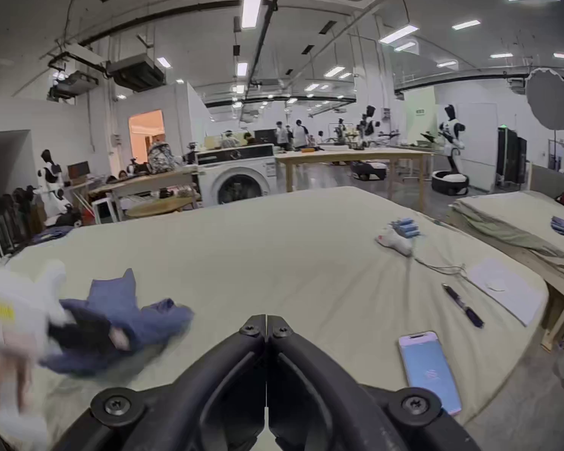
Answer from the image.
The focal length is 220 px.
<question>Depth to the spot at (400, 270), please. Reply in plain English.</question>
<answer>0.451 meters or so.</answer>
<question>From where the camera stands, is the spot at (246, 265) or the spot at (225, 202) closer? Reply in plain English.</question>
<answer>Pretty sure it's the spot at (246, 265).</answer>
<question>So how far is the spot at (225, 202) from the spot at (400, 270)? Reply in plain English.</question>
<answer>Close to 1.416 meters.</answer>
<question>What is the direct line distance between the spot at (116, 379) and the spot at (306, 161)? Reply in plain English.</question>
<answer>They're about 1.717 meters apart.</answer>
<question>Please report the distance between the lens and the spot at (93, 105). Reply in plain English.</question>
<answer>The spot at (93, 105) sits about 3.787 meters away.</answer>
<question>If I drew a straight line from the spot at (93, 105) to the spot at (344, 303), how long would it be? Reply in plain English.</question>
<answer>Straight line: 7.236 meters.</answer>
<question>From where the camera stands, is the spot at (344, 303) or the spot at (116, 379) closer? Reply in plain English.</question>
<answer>The nearer one is the spot at (116, 379).</answer>
